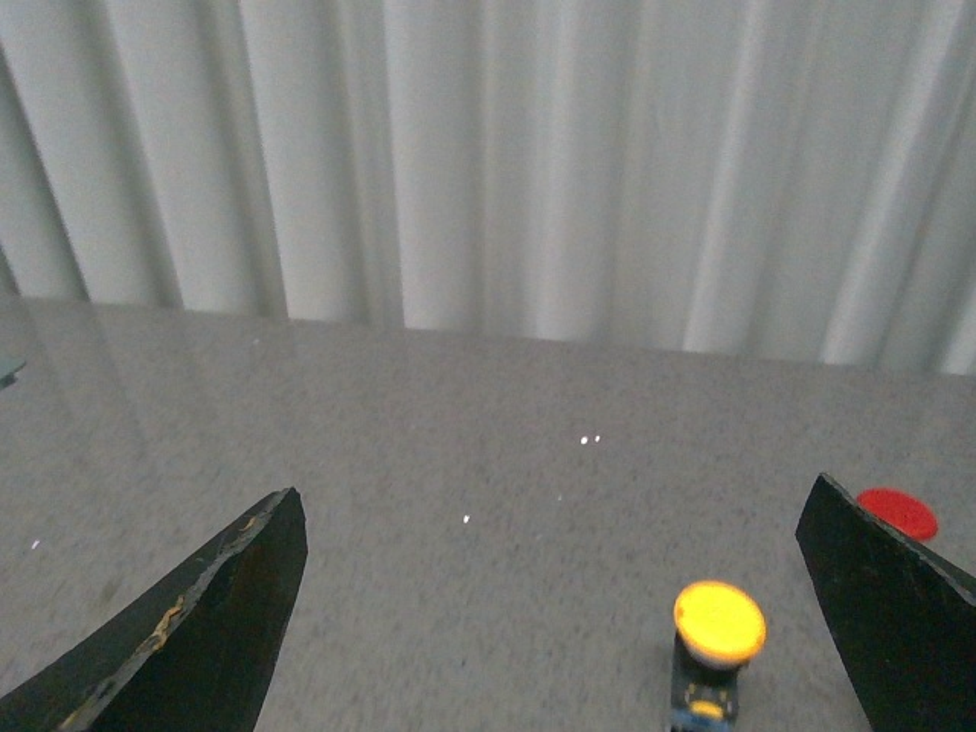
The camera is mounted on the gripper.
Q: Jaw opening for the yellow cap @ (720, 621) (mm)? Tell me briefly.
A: The width across the yellow cap @ (720, 621) works out to 38mm.
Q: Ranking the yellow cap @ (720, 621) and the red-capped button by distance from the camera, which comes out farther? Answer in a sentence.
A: Between the yellow cap @ (720, 621) and the red-capped button, the more distant from the lens is the red-capped button.
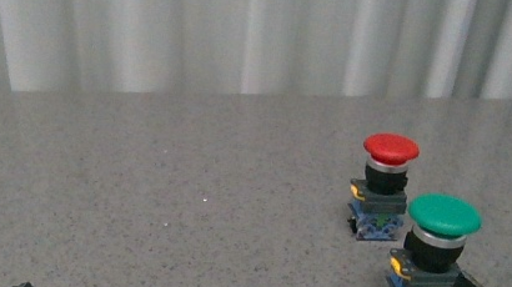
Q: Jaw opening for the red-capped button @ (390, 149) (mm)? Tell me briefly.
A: The width across the red-capped button @ (390, 149) works out to 36mm.
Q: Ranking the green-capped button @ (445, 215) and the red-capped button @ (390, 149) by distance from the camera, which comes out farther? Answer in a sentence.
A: Between the green-capped button @ (445, 215) and the red-capped button @ (390, 149), the more distant from the lens is the red-capped button.
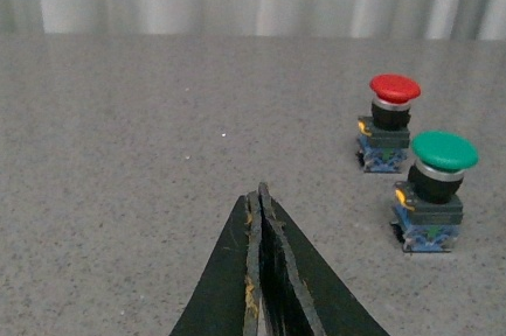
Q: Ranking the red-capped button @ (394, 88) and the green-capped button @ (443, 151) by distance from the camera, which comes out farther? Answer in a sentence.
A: Between the red-capped button @ (394, 88) and the green-capped button @ (443, 151), the more distant from the lens is the red-capped button.
